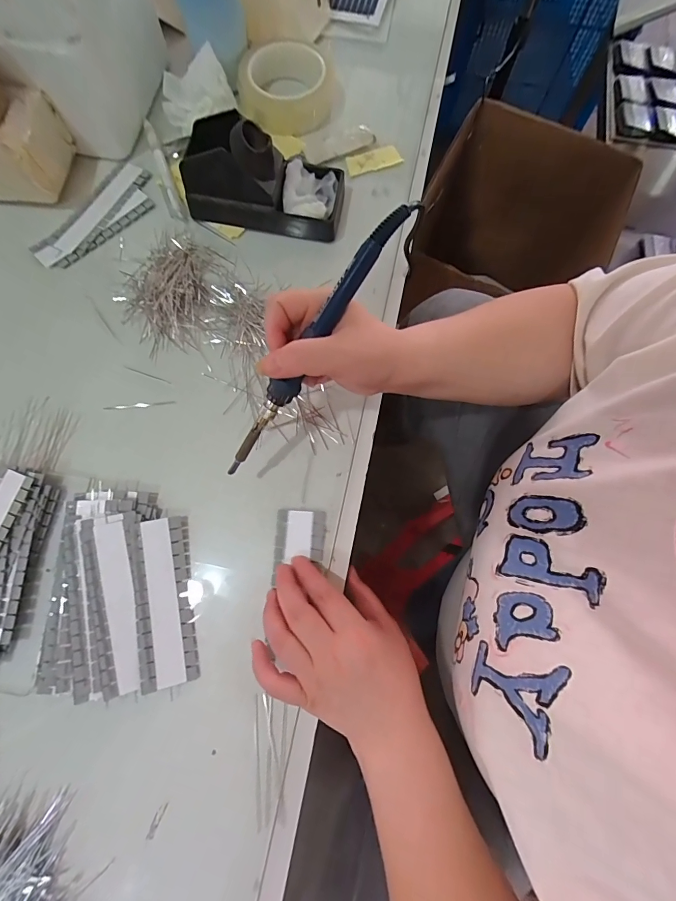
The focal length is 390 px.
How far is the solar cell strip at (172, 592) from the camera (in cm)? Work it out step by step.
Opposite edges: (162, 517), (176, 685)
Actual span: about 13.5 cm
Span in pixels = sqrt((176 - 162)^2 + (685 - 517)^2) = 169 px
Distance = focal length * actual span / span in pixels = 390 * 13.5 / 169 = 31.2 cm
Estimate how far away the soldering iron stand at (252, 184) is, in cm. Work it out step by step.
Opposite edges: (180, 162), (345, 192)
Actual span: about 16.3 cm
Span in pixels = sqrt((345 - 180)^2 + (192 - 162)^2) = 168 px
Distance = focal length * actual span / span in pixels = 390 * 16.3 / 168 = 37.8 cm
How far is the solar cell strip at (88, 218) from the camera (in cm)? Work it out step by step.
Opposite edges: (45, 268), (147, 172)
Actual span: about 14.6 cm
Span in pixels = sqrt((147 - 45)^2 + (268 - 172)^2) = 140 px
Distance = focal length * actual span / span in pixels = 390 * 14.6 / 140 = 40.7 cm
